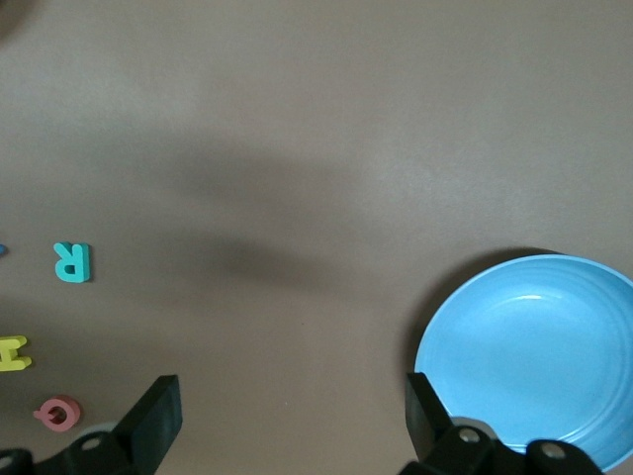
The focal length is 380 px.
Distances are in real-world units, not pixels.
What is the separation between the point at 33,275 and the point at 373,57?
344 mm

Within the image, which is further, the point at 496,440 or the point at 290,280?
the point at 290,280

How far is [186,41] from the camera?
298 millimetres

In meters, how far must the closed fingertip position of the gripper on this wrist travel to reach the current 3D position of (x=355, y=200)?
0.177

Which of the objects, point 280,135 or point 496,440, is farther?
point 280,135

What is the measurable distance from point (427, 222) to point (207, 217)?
181 mm

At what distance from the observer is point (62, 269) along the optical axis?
0.324m

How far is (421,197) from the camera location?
30.7 centimetres

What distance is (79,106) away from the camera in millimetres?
310

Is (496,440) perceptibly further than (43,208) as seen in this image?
No

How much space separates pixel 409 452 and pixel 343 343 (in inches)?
4.69

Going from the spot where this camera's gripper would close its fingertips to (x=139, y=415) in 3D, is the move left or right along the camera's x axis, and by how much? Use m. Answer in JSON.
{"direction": "left", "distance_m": 0.045}

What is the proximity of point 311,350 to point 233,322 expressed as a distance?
0.071 metres

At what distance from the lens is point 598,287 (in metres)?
0.297

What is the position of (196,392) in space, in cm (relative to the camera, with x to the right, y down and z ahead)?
(-11.1, 13.8, 34.4)

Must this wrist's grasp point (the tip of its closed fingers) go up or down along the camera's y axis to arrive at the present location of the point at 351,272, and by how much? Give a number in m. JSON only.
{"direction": "up", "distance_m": 0.032}

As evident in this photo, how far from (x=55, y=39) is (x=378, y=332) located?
0.354 meters

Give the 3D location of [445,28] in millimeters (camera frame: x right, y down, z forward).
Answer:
(96, -159, 287)

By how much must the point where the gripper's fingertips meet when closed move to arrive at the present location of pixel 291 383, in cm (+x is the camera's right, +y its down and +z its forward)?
(-1.3, 6.8, 17.4)

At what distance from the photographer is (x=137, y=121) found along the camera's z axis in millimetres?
309

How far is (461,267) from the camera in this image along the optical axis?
313 mm

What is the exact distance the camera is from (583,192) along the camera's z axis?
29.9 cm

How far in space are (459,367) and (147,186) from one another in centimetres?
30.2

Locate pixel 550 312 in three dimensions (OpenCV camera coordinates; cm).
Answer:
(18.9, 6.0, 31.0)

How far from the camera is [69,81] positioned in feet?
1.007
